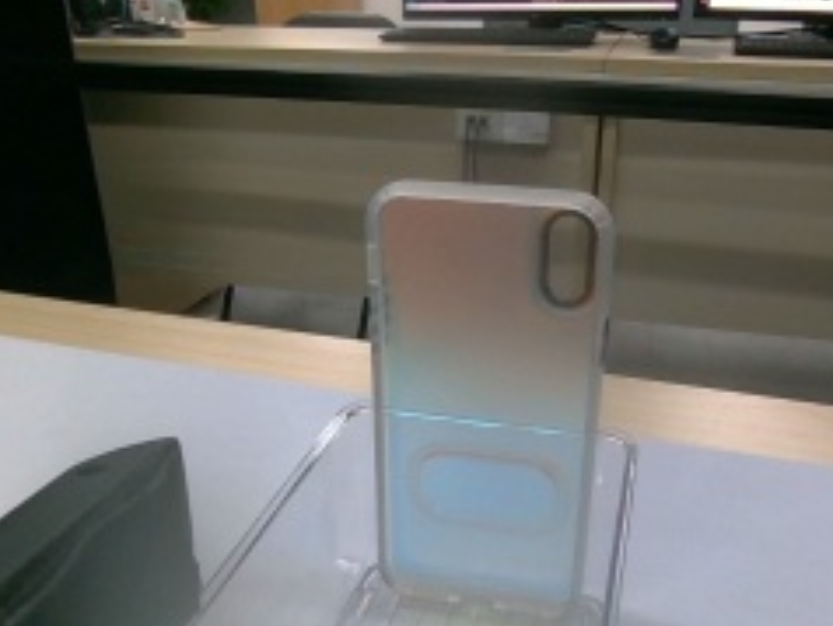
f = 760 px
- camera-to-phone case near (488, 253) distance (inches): 9
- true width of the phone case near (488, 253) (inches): 3
